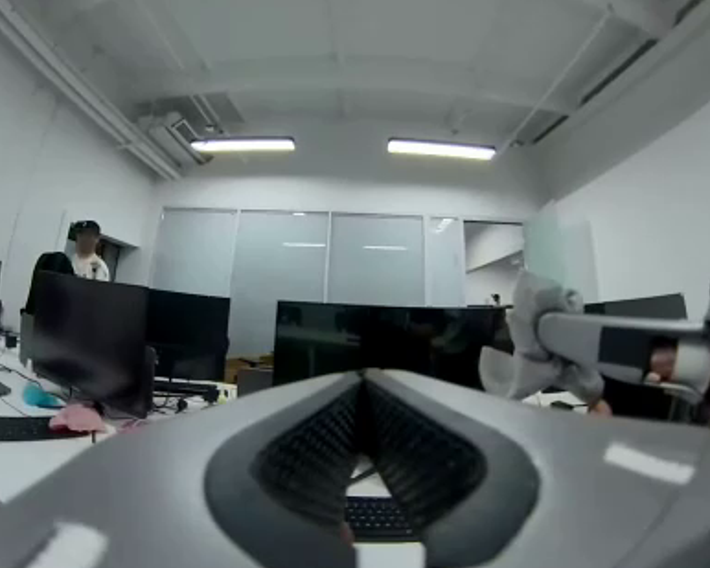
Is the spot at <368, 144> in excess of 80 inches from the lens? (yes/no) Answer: Yes.
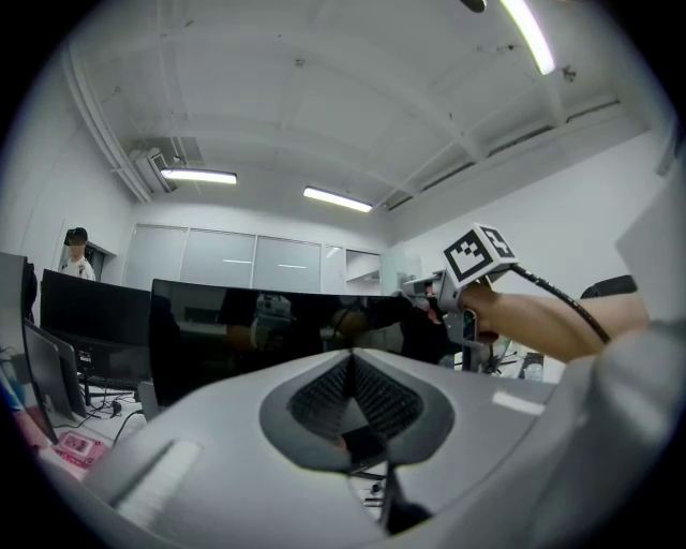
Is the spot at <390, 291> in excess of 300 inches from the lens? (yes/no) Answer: No.
